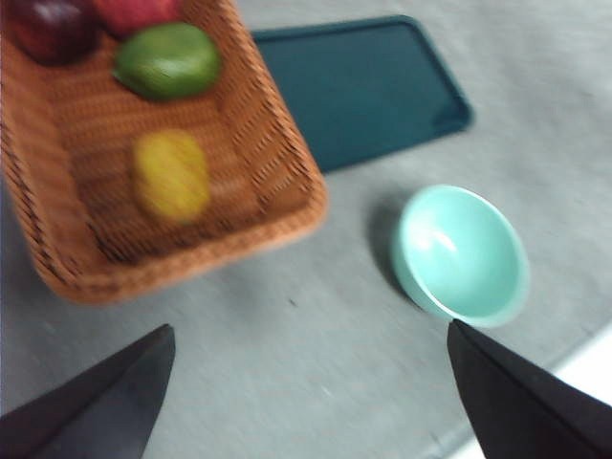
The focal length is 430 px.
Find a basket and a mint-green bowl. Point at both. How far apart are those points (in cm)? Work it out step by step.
Basket: at (287, 182), depth: about 34.7 cm
Mint-green bowl: at (461, 253), depth: about 43.5 cm
Offset in the image plane: about 18.0 cm
Depth offset = 43.5 - 34.7 = 8.8 cm
Total distance = sqrt(offset in the image plane^2 + depth offset^2) = sqrt(18.0^2 + 8.8^2) = 20.0 cm
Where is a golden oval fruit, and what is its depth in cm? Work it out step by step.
Location: (171, 176)
Opposite edges: (167, 129), (175, 225)
Span in pixels = sqrt((175 - 167)^2 + (225 - 129)^2) = 96 px
Real span: about 7.0 cm
Depth = focal length * real span / span in pixels = 430 * 7.0 / 96 = 31.4 cm
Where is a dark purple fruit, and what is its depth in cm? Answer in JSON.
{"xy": [53, 27], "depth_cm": 30.8}
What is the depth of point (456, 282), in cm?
42.0
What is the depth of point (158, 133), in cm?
30.8
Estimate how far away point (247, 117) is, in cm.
36.6
